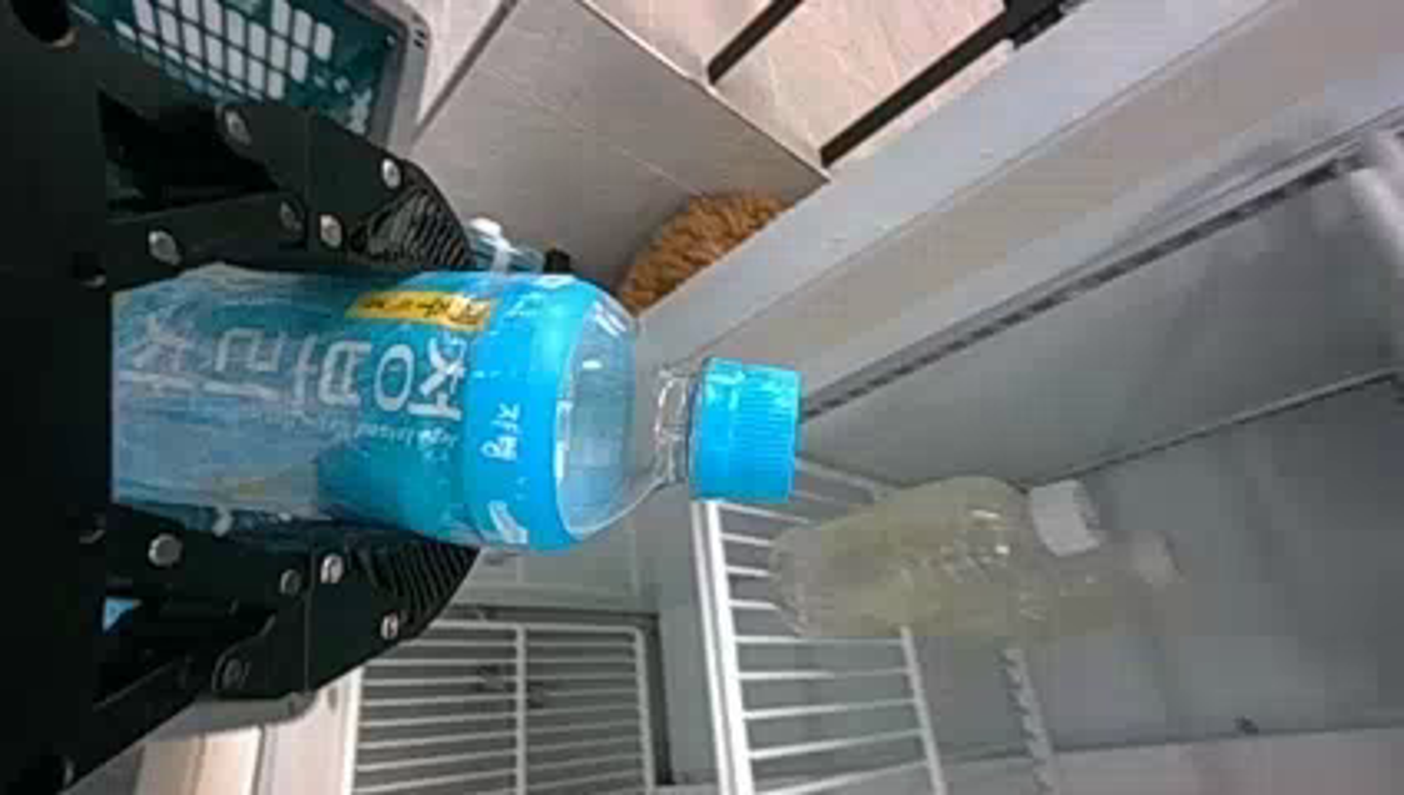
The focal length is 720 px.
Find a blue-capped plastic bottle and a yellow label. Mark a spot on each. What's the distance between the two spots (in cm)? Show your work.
Blue-capped plastic bottle: pixel (432, 405), depth ≈ 14.2 cm
Yellow label: pixel (451, 309), depth ≈ 15.0 cm
Offset in the image plane ≈ 2.0 cm
Depth offset = 15.0 − 14.2 = 0.8 cm
Straight-line distance = √(offset in the image plane² + depth offset²) = √(2.0² + 0.8²) = 2.2 cm
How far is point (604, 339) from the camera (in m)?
0.159
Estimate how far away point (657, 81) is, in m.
1.093
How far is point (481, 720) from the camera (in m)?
0.718
